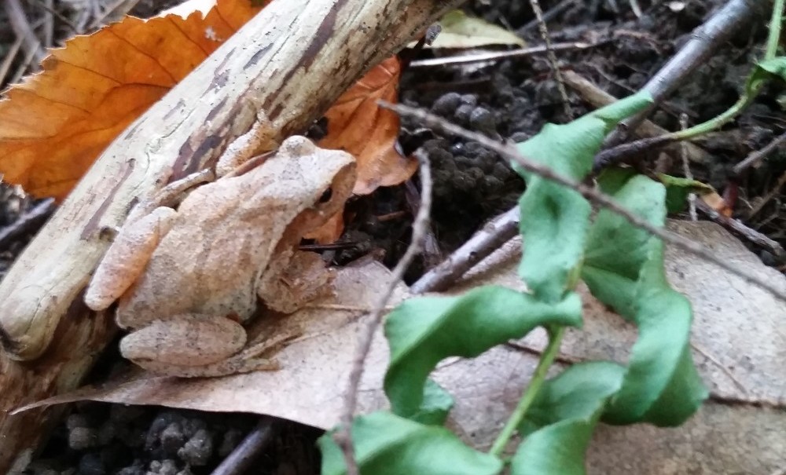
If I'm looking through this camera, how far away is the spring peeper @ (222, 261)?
about 0.094 m

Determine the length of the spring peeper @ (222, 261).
about 0.027 m

